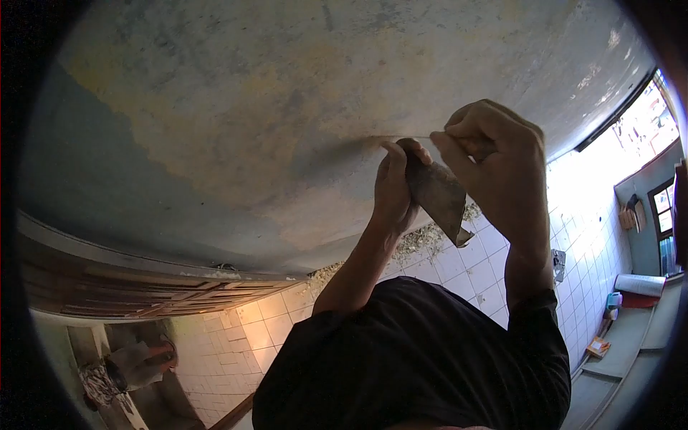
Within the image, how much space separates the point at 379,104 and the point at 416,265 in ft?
4.55

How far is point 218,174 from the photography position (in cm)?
21.8

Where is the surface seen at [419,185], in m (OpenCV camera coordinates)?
(0.085, -0.039, 0.272)

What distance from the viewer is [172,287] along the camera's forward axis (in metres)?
0.44

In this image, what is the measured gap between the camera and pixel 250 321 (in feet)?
4.56

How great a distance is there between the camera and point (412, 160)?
0.915 feet

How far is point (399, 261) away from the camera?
147.0 cm

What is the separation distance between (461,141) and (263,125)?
18.2 cm

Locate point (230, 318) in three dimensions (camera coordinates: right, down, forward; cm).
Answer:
(-97.5, 81.4, 141.6)

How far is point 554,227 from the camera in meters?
1.43

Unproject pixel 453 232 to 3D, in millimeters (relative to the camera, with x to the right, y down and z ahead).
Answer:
(115, 19, 234)

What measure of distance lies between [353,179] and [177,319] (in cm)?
221.5

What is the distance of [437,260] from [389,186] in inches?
52.38

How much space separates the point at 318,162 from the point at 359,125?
7.7cm

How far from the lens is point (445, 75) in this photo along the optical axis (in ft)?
0.67

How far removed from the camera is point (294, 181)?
31.3 centimetres

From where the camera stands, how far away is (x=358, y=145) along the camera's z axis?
0.958 feet

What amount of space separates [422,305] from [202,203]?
376 mm
